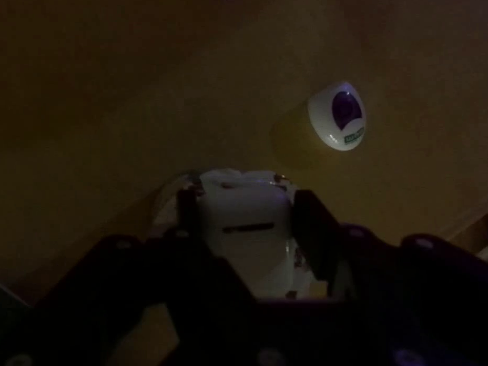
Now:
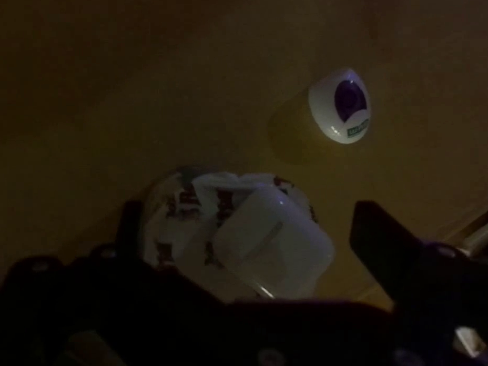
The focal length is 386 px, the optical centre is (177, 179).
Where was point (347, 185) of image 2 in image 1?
[345, 191]
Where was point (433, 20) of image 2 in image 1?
[422, 39]
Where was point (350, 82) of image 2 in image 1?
[346, 93]
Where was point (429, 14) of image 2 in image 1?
[418, 34]
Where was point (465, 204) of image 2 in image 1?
[457, 212]
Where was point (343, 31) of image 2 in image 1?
[339, 48]
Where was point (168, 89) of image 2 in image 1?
[178, 97]
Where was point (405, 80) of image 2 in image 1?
[397, 94]
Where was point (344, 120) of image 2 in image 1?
[341, 128]
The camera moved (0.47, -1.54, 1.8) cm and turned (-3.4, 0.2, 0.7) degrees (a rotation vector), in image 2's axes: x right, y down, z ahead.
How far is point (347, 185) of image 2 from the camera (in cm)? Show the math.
Match in image 1: (345, 191)
Lens distortion: small
Corrected for the turn = (345, 191) rotated by (3.4, -0.2, -0.7) degrees = (343, 166)
Parallax in y = 166 − 185 = -19 px
Pixels from centre = 166 − 179 = -13 px
Depth = (focal length × move down − pixels from centre × move ahead) ÷ parallax = (386 × (-1.54) − (-13) × 1.8) ÷ (-19) = (-594.44 − (-23.4)) ÷ (-19) = -571.04 ÷ (-19) = 30.1 cm
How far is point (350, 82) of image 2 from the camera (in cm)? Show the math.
Match in image 1: (346, 93)
Lens distortion: small
Corrected for the turn = (346, 93) rotated by (3.4, -0.2, -0.7) degrees = (346, 67)
Parallax in y = 67 − 82 = -15 px
Pixels from centre = 67 − 179 = -112 px
Depth = (focal length × move down − pixels from centre × move ahead) ÷ parallax = (386 × (-1.54) − (-112) × 1.8) ÷ (-15) = (-594.44 − (-201.6)) ÷ (-15) = -392.84 ÷ (-15) = 26.2 cm
